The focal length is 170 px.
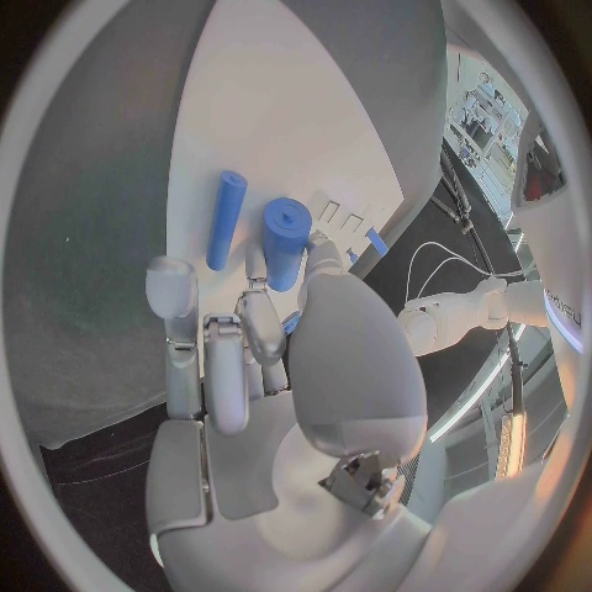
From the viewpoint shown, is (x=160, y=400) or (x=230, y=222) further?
(x=160, y=400)

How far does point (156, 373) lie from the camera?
0.178 m

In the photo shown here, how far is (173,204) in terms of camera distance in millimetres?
65

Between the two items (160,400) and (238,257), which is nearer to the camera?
(238,257)

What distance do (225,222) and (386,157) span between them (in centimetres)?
17.9

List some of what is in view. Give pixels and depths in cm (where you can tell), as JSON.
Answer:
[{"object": "thick blue cylinder", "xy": [286, 241]}, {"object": "thin blue rod", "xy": [226, 221], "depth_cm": 7.8}]

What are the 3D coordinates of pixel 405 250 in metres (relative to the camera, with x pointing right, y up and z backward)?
(0.517, 0.158, -0.631)

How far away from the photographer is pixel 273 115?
0.063 metres

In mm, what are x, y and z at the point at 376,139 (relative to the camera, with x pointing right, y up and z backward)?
(78, 112, -113)

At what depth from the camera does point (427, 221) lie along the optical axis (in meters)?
0.551

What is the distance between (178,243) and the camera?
82mm

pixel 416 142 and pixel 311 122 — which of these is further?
pixel 416 142

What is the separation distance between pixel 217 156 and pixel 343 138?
88 millimetres

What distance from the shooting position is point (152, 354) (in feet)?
0.475

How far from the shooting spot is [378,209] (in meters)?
0.227

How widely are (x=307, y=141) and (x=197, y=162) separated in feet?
0.210

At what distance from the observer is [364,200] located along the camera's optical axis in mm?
180

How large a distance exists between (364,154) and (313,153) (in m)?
0.063
